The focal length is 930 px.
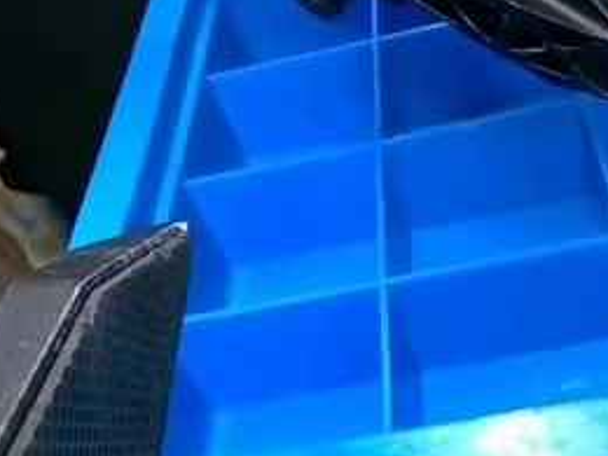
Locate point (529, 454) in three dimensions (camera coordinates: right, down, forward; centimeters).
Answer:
(3.6, 3.6, 14.6)

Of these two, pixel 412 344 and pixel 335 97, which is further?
pixel 335 97

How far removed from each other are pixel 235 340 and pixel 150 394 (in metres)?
0.129

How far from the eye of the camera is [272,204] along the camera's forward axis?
25.3 centimetres

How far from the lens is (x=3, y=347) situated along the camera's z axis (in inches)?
2.88

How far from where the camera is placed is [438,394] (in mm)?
215

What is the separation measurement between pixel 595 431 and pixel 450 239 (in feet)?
0.348

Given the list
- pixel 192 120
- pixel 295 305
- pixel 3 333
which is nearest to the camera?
pixel 3 333

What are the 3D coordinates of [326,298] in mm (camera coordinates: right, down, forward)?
(5, 16, 209)

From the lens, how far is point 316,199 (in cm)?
25.0

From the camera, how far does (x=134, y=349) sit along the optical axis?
0.281 feet

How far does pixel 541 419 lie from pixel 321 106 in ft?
0.507

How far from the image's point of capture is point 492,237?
24.3cm

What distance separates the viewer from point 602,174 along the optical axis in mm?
233

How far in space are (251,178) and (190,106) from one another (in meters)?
0.041

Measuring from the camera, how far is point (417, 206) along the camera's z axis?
0.248 metres

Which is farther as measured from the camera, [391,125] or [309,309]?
[391,125]

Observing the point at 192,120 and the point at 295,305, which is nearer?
the point at 295,305

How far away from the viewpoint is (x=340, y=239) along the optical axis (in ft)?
0.843

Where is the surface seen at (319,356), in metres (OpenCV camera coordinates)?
(0.004, 0.030, 0.220)

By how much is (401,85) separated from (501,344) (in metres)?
0.096

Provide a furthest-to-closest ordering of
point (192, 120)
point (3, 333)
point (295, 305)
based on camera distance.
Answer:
point (192, 120)
point (295, 305)
point (3, 333)

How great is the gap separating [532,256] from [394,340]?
0.036m
